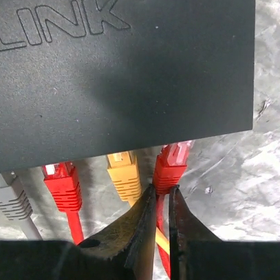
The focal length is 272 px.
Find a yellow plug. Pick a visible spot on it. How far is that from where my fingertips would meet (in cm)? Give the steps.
Where the fingertips would meet: at (162, 193), depth ≈ 14.9 cm
Yellow plug: at (124, 173), depth ≈ 12.7 cm
Ahead = object depth − fingertip depth = 12.7 − 14.9 = -2.2 cm
Right of the fingertips ≈ -1.7 cm
Down from the fingertips ≈ -1.2 cm
Straight-line distance = √(ahead² + right² + down²) = √((-2.2)² + (-1.7)² + (-1.2)²) = 3.0 cm
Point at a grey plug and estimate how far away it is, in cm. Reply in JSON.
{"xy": [5, 192], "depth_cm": 12.6}
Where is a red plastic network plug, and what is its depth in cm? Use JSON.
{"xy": [170, 167], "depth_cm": 13.0}
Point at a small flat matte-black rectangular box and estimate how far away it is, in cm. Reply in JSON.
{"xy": [99, 85], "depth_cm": 9.2}
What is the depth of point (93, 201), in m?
0.154
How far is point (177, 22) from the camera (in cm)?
8.4
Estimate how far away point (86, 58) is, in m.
0.087
